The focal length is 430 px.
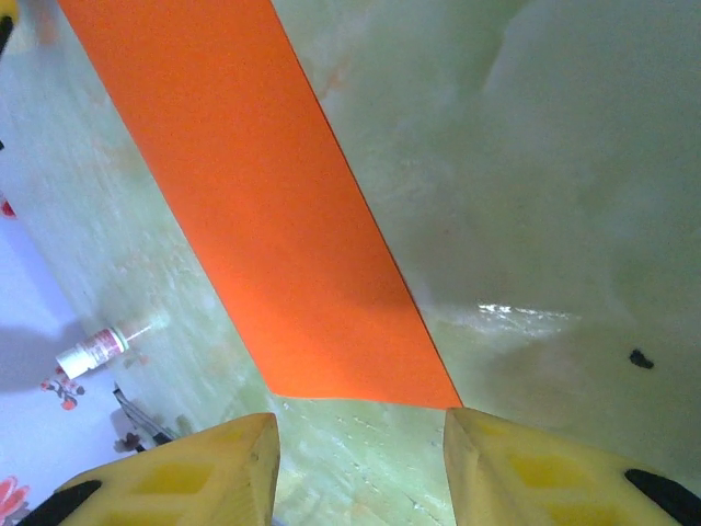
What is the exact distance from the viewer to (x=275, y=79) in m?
0.10

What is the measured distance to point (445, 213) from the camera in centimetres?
8.2

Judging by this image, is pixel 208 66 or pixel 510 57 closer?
pixel 510 57

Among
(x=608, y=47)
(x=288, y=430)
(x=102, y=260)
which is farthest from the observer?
(x=102, y=260)

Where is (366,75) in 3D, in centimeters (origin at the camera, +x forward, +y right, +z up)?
(8.0, 0.2, 3.5)

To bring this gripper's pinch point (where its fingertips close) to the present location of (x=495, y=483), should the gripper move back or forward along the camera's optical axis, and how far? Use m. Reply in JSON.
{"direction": "back", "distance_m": 0.031}

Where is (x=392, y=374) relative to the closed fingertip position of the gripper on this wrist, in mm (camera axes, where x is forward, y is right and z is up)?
(25, 9, 6)

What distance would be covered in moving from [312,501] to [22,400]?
61.2 cm

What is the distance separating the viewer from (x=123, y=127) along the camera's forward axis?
0.17 m

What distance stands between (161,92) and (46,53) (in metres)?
0.11

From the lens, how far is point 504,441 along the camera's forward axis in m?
0.07

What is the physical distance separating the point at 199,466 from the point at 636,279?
0.07 metres

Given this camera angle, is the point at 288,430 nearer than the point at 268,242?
No

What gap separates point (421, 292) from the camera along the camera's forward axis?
0.315 ft

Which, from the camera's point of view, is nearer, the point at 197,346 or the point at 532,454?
the point at 532,454

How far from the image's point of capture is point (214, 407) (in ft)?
0.90

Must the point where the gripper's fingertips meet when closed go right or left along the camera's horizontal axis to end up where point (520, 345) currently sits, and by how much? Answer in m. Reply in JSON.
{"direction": "right", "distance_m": 0.031}

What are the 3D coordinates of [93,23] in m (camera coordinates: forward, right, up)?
(0.148, -0.091, 0.085)

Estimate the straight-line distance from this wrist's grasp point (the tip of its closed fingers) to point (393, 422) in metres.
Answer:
0.04

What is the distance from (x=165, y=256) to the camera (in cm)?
20.6

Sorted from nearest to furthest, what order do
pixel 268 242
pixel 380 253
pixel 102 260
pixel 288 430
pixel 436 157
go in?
1. pixel 436 157
2. pixel 380 253
3. pixel 268 242
4. pixel 288 430
5. pixel 102 260

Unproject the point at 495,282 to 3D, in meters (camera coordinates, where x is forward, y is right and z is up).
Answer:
(0.081, 0.027, -0.003)

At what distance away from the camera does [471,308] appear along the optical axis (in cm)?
8.8

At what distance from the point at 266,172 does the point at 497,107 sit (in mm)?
68

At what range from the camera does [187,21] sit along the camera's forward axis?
11.0 centimetres

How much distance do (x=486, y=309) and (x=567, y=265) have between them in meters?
0.02

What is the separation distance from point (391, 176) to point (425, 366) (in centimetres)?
4.8
